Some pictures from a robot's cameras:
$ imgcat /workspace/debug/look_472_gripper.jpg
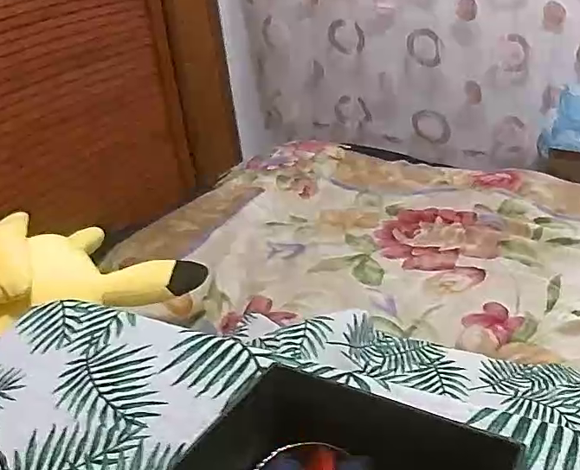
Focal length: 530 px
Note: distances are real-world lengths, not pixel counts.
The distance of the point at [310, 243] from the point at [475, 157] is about 118 centimeters.
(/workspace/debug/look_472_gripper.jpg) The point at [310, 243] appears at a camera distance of 111 centimeters.
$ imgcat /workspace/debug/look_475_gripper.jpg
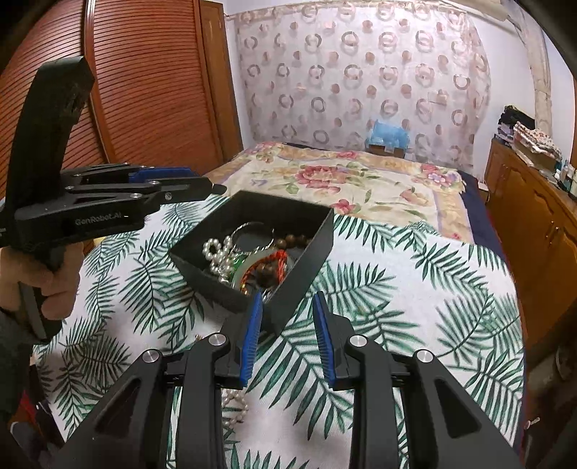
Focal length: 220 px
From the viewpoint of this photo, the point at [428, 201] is 83 centimeters away.
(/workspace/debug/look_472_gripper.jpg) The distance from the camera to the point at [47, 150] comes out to 104 centimeters.
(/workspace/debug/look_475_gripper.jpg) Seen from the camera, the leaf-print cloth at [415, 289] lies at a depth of 20 centimeters.
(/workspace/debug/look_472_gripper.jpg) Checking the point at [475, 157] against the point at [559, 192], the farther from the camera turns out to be the point at [475, 157].
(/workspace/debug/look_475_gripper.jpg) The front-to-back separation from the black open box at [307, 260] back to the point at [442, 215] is 55 centimeters.
